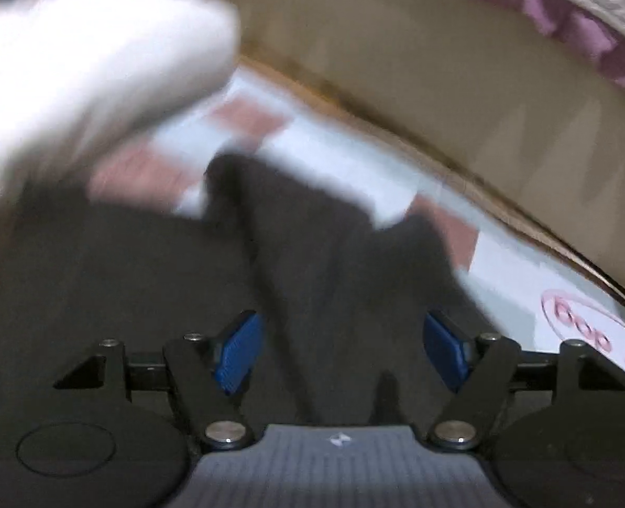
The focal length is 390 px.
Q: Find the distance between the point at (289,16) and the camera.
A: 42.4 centimeters
Q: I'd like to know which is nearer the camera: the point at (244,301) or the point at (372,176).
A: the point at (244,301)
Q: Say the depth of the point at (252,404).
A: 16.5 centimeters
Q: What's the range from the camera to the point at (328,431)?
A: 6.5 centimeters
Q: i need the depth for the point at (624,38)
A: 24.0 centimeters
Q: Need depth of the point at (138,419) from the camera.
A: 6.4 centimeters
Q: Between the point at (244,301) and the point at (372,176), how far is it?
A: 17.2 centimeters
